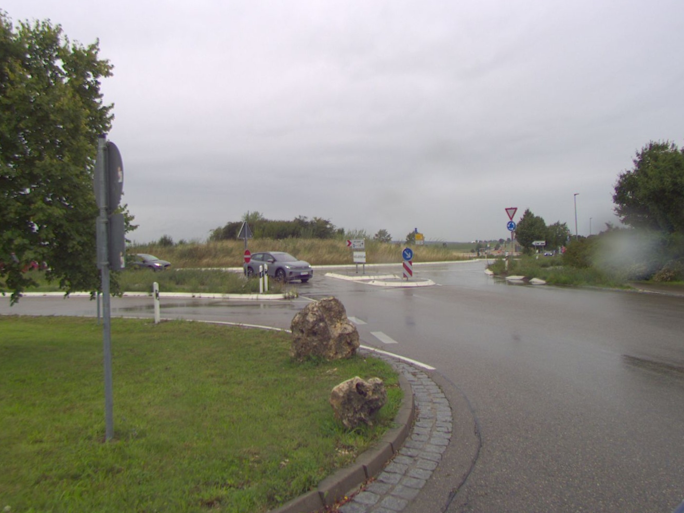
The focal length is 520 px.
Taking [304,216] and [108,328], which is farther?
[304,216]

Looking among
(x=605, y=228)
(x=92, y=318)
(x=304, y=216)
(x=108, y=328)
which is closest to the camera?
(x=108, y=328)

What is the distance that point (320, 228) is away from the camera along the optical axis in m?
59.1

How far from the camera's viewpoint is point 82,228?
793 cm

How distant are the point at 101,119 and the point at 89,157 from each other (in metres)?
0.88

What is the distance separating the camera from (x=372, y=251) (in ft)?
149

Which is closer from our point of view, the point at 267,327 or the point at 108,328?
the point at 267,327

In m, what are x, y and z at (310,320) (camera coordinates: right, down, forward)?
(-0.48, 0.88, 7.34)

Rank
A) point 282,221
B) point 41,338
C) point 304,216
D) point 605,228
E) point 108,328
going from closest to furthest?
point 41,338
point 108,328
point 605,228
point 282,221
point 304,216

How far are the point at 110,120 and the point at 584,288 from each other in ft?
57.7

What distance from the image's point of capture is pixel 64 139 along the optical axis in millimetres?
7887

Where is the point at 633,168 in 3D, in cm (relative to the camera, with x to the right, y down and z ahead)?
(1515, -450, 2884)

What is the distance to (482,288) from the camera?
847 inches

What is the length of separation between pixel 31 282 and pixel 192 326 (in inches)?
179

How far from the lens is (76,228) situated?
8246mm

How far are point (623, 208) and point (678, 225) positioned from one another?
546 centimetres

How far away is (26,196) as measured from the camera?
7.76 m

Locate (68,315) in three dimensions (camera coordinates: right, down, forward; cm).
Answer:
(-909, 188, 1630)

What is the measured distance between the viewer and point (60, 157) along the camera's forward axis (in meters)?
8.87

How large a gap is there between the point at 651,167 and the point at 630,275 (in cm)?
619

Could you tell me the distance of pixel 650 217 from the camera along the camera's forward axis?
92.6 ft

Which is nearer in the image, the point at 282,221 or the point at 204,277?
the point at 204,277

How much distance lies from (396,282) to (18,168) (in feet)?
60.1
